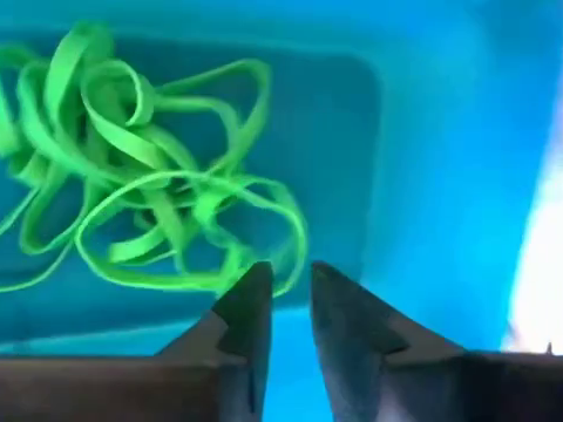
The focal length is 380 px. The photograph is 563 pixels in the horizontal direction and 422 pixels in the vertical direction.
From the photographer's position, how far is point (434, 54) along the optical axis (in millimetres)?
131

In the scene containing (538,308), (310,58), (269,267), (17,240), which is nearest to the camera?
(269,267)

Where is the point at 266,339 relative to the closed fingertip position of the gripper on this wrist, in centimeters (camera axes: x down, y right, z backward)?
(0.6, -0.7, 3.3)

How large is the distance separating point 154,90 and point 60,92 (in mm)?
27

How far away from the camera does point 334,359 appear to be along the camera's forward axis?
8.1 cm

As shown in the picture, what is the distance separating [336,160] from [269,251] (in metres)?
0.047

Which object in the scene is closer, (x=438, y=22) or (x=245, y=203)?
(x=438, y=22)

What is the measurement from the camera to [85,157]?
0.349 feet

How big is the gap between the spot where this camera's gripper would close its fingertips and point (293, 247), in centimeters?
4.8

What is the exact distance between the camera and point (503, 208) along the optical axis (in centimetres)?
12.0

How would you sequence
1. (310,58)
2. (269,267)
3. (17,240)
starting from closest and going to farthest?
(269,267), (17,240), (310,58)

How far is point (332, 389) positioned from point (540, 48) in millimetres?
100

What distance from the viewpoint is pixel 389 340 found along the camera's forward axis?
0.208 feet

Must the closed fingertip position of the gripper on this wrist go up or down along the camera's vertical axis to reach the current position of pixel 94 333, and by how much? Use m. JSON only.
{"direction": "down", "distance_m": 0.028}

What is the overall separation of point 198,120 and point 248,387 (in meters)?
0.104

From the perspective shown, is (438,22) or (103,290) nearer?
(438,22)

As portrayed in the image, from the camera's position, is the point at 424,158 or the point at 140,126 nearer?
the point at 140,126

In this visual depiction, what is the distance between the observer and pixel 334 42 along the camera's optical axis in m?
0.146

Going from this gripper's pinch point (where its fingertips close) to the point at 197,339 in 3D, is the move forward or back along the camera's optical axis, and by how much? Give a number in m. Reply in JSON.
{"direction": "back", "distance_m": 0.048}

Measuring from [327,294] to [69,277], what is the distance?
101 mm

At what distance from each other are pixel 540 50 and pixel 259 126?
8.3 cm

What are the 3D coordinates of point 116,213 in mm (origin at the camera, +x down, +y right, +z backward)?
(1, -56, -126)

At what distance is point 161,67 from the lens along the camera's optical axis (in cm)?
12.9

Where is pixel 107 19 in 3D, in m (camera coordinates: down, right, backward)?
(-0.061, -0.056, -0.118)

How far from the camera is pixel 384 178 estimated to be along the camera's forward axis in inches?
6.52

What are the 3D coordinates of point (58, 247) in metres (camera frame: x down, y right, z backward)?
(0.013, -0.079, -0.129)

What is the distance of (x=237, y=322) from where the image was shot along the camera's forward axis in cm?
6.7
